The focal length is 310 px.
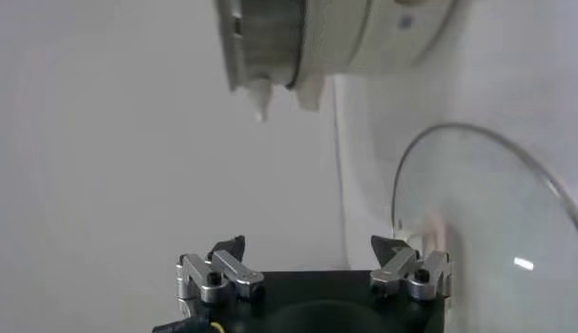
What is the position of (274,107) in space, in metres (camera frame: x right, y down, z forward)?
(-0.032, -0.127, 0.678)

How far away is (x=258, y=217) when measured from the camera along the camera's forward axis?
70.6 cm

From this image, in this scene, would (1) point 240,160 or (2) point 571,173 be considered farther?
(1) point 240,160

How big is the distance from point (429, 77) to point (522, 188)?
0.510 feet

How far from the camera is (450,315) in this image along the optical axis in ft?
1.15

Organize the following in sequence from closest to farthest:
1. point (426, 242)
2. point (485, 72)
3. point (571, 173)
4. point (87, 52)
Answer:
1. point (571, 173)
2. point (485, 72)
3. point (426, 242)
4. point (87, 52)

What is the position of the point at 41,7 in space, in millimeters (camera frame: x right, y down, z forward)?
(-469, -301, 594)

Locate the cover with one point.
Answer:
[489, 228]

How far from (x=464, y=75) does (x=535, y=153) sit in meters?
0.10

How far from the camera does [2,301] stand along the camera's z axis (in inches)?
25.88

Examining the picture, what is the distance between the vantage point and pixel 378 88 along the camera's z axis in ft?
1.56

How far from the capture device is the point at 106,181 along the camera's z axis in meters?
0.65

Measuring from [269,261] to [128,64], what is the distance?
0.52 meters

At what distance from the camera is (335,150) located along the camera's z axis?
711 millimetres

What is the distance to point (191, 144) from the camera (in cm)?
66.4

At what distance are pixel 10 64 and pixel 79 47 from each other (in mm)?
130

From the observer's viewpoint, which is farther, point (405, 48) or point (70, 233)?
point (70, 233)

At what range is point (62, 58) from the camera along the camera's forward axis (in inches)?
24.02

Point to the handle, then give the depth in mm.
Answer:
(434, 239), 367 mm
